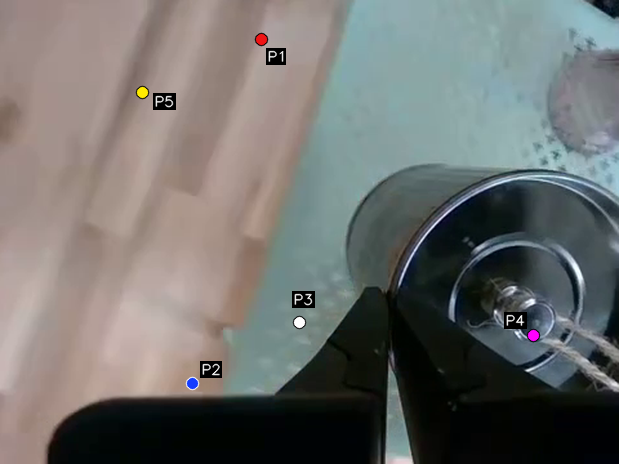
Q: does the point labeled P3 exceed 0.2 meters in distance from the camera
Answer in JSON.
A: {"answer": true}
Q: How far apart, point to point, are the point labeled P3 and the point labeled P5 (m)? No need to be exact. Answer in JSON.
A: {"answer_m": 0.24}
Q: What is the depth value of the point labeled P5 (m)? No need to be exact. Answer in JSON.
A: {"answer_m": 0.36}
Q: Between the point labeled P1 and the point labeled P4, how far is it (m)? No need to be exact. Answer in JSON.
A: {"answer_m": 0.35}
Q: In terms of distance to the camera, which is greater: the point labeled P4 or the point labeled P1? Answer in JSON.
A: {"answer": "point labeled P1"}
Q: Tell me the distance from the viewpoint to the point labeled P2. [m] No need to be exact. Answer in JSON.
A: {"answer_m": 0.38}
